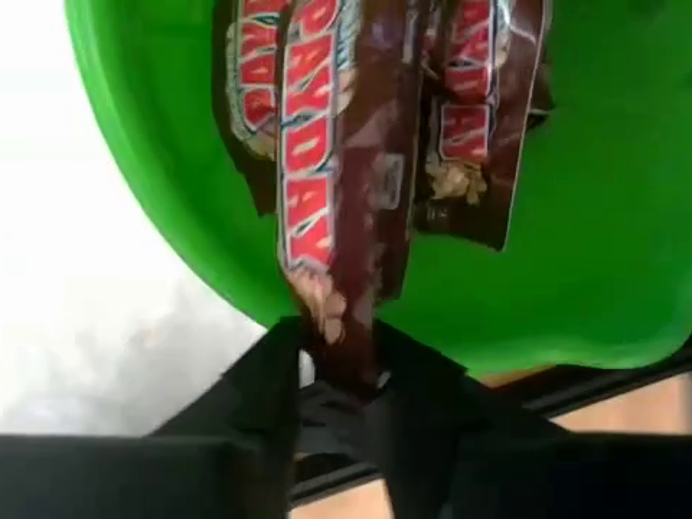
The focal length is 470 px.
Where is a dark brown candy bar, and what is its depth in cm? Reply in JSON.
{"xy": [348, 98], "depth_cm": 7.3}
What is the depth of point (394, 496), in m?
0.080
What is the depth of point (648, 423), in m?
0.302
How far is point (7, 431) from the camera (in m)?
0.282
